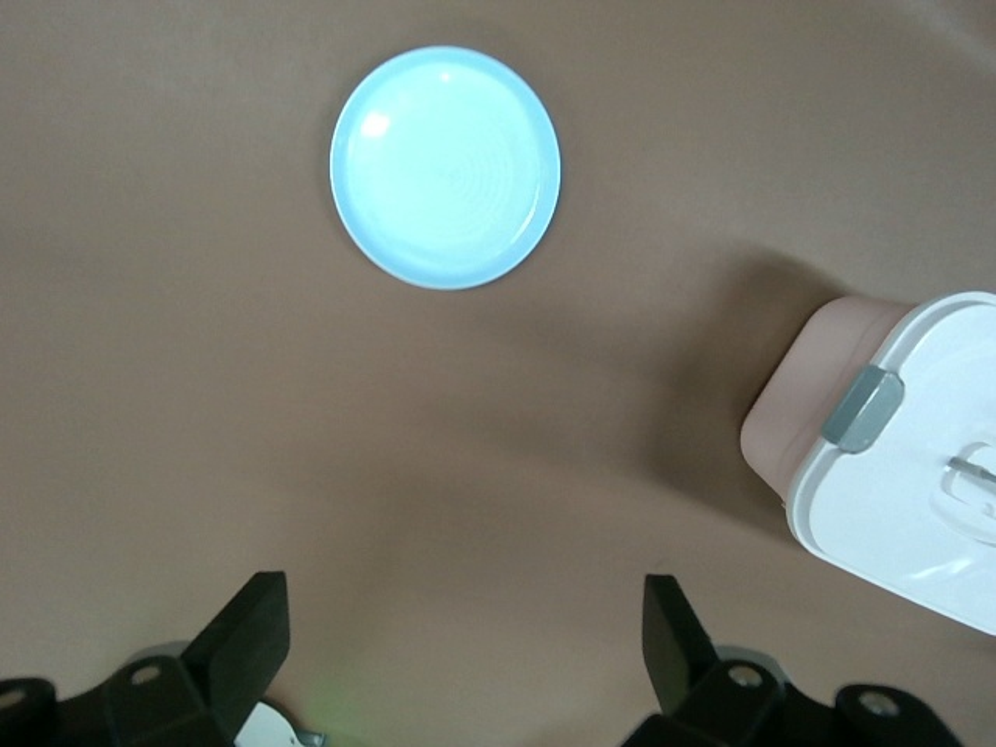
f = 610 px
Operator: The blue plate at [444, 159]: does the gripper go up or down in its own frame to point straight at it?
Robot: up
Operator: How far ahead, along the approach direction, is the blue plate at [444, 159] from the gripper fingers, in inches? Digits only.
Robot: 13.9
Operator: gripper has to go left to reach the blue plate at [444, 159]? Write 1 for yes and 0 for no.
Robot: 1
